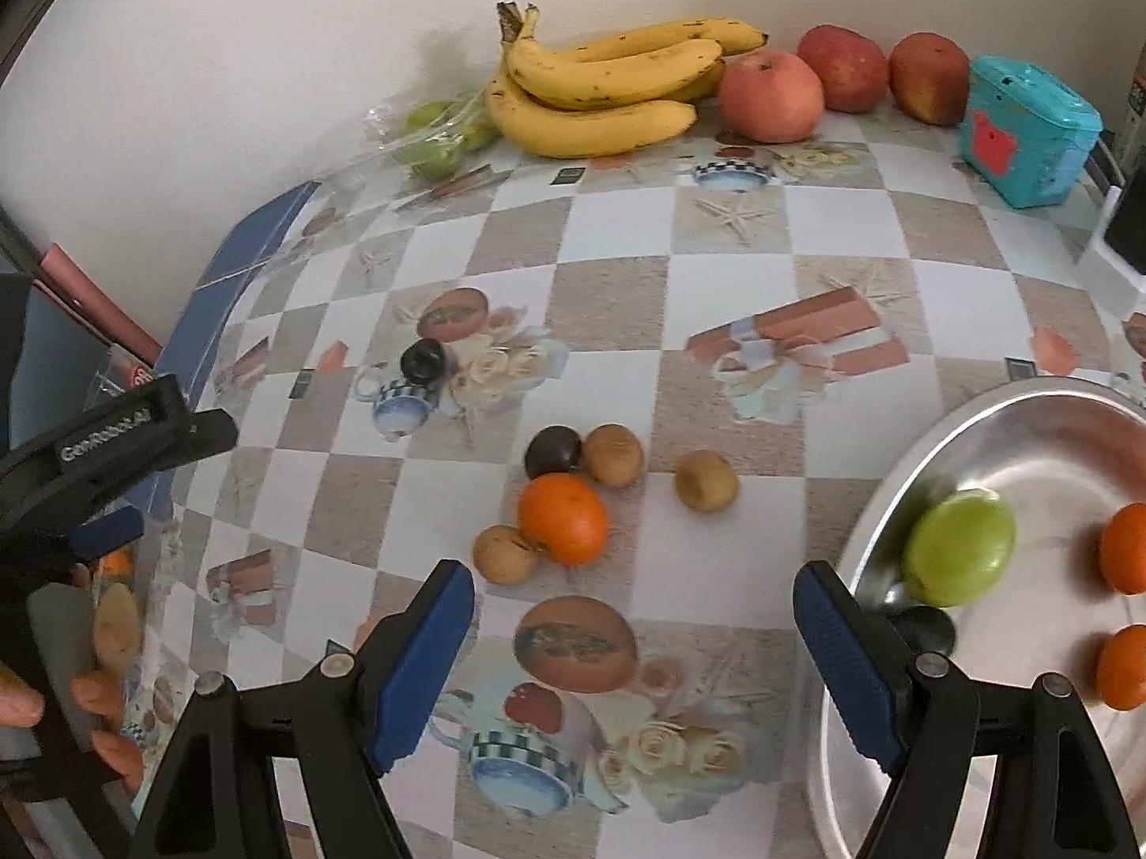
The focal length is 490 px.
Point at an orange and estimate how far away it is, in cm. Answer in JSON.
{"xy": [559, 510], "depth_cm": 17.6}
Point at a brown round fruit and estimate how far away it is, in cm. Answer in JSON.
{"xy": [612, 449], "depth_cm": 19.3}
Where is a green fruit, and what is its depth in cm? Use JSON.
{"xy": [959, 545], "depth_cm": 13.5}
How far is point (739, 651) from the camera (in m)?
0.169
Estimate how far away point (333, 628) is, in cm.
21.0
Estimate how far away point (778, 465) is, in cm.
19.5
